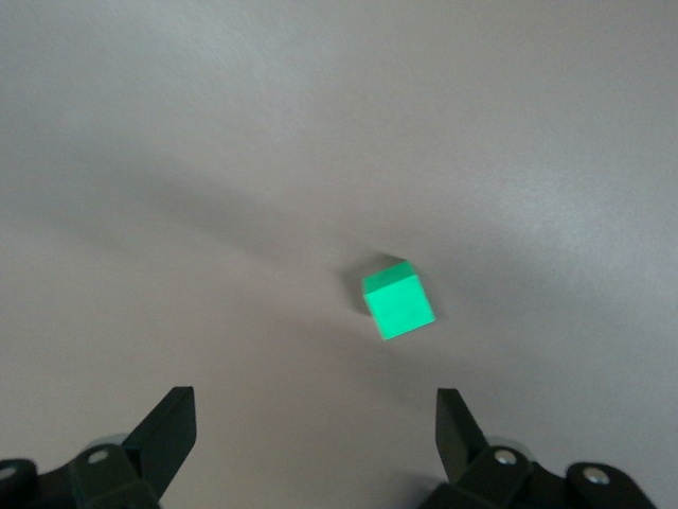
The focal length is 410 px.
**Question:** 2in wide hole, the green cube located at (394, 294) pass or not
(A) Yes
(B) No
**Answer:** A

